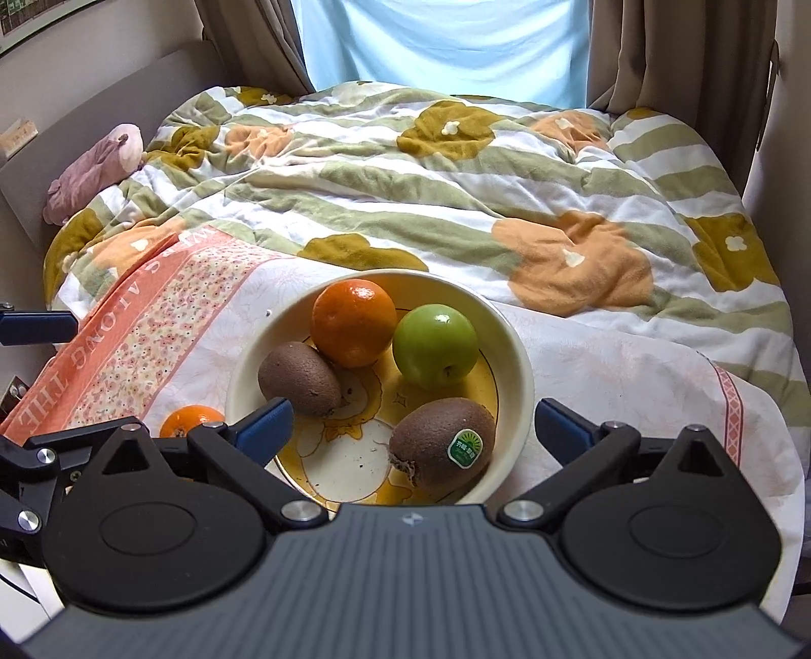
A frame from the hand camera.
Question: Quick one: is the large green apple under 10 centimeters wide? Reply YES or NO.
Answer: YES

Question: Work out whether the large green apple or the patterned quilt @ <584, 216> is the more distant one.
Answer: the patterned quilt

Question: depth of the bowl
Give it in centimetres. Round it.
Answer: 23 centimeters

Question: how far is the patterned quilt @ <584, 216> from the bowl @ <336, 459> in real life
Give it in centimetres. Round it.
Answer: 61 centimeters

